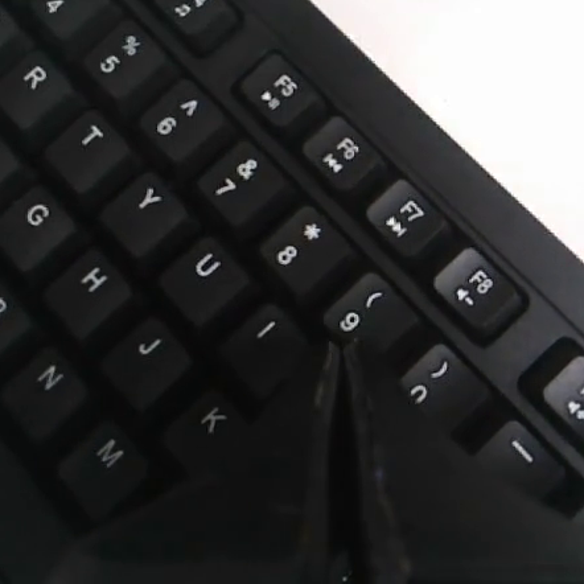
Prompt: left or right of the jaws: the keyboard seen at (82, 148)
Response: Left

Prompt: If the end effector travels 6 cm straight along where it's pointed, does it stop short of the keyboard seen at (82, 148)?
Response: No

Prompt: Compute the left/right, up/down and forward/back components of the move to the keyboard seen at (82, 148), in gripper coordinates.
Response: 5.4 cm left; 4.3 cm up; 3.7 cm forward

